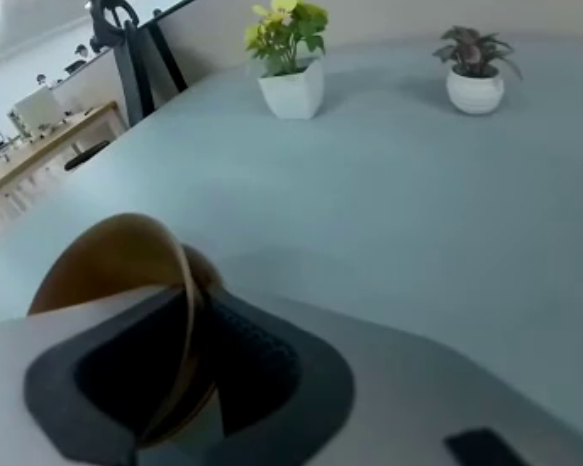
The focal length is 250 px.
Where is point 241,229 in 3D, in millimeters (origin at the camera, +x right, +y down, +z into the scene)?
(-42, -2, 219)

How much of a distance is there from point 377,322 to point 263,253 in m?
0.091

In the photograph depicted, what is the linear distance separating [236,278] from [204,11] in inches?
29.00

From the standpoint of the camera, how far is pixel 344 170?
245mm

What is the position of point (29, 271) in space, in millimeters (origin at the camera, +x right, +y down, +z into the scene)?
(-310, 75, 215)

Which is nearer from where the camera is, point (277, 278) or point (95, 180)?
point (277, 278)

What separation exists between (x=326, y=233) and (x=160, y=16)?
0.867 meters

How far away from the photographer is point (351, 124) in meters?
0.292

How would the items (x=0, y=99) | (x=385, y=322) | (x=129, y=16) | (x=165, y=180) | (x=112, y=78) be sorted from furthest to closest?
(x=0, y=99), (x=112, y=78), (x=129, y=16), (x=165, y=180), (x=385, y=322)

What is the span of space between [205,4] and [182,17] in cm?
10.8

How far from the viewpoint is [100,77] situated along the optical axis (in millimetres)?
829

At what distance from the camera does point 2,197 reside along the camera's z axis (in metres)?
0.632

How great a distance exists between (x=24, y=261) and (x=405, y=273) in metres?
0.424

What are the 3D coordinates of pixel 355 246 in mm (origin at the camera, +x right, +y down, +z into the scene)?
(44, 10, 191)

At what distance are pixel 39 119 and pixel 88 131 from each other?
0.409 m

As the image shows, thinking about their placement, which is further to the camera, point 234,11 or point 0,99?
point 0,99

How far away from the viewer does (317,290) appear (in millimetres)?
175

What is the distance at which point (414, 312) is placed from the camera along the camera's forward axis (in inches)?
6.12

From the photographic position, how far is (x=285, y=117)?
12.84 inches

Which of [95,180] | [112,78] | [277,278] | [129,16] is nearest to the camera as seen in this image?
[277,278]

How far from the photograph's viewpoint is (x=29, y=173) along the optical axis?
0.707 m

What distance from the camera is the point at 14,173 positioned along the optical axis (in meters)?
0.644

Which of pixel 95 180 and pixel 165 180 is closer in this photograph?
pixel 165 180
